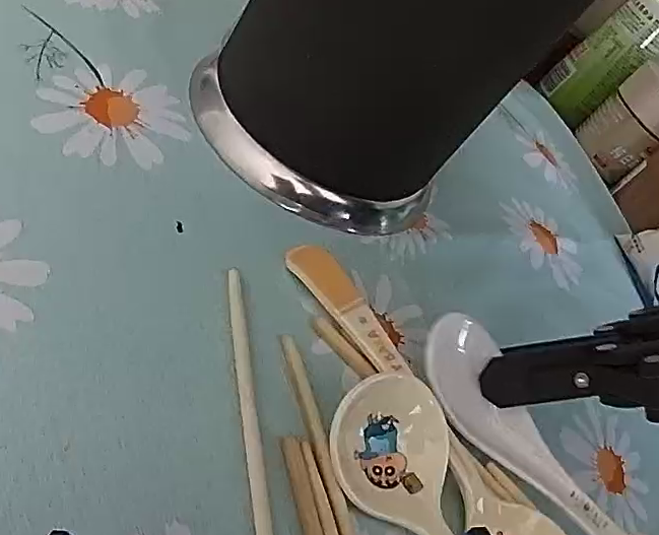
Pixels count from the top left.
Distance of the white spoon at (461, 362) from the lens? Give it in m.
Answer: 0.226 meters
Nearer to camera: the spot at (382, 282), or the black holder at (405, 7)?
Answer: The black holder at (405, 7)
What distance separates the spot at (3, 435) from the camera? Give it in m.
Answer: 0.139 meters
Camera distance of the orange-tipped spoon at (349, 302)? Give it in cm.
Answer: 22.1 centimeters
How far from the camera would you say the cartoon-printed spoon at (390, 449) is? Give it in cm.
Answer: 19.3 centimeters
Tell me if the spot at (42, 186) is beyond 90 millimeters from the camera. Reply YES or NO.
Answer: YES
